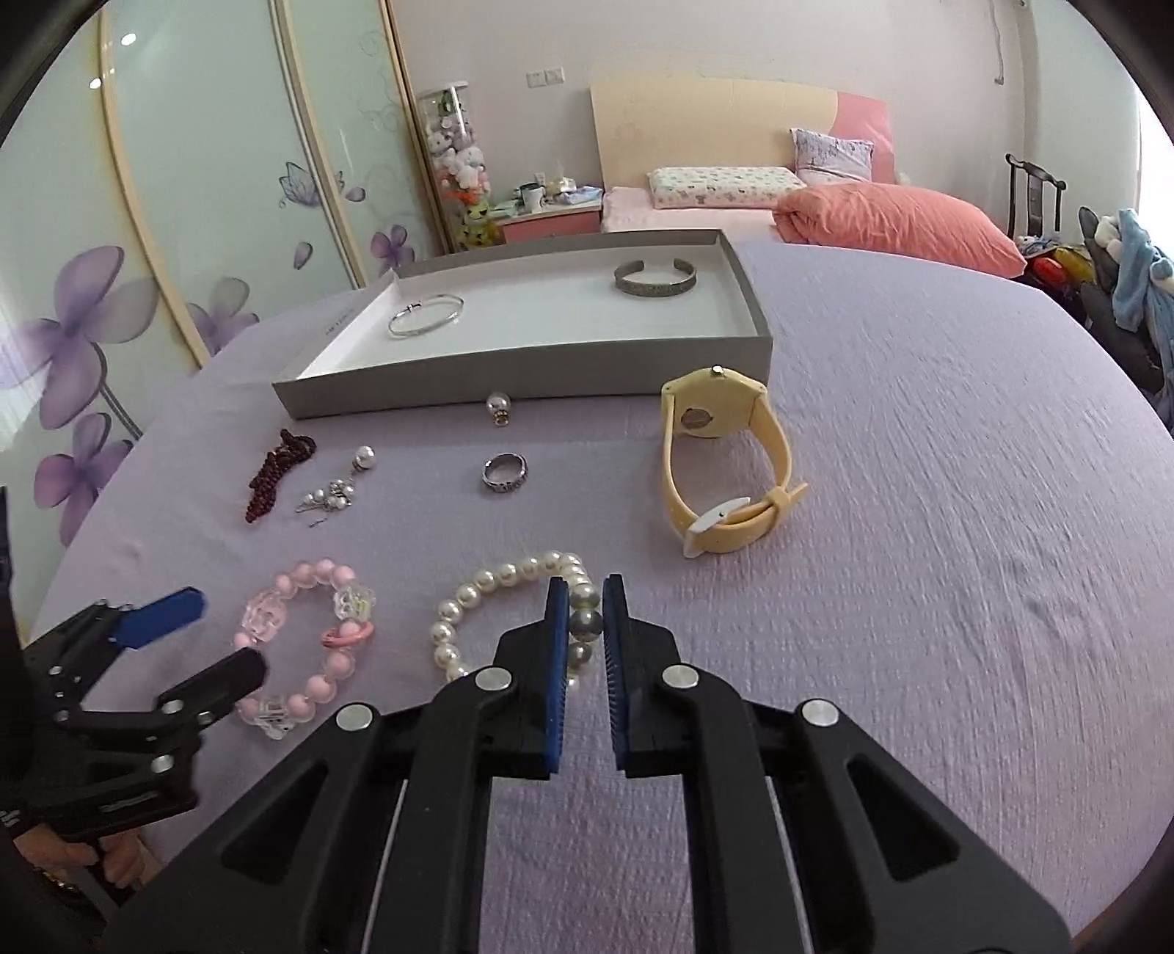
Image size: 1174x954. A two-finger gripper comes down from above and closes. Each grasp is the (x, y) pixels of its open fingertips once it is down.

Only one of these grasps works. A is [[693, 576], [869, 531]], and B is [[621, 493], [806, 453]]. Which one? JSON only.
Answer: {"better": "B", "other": "slips"}

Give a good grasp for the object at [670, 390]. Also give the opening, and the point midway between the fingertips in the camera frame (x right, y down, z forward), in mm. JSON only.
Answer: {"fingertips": [[630, 489], [798, 456]], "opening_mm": 76, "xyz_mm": [55, -2, 182]}

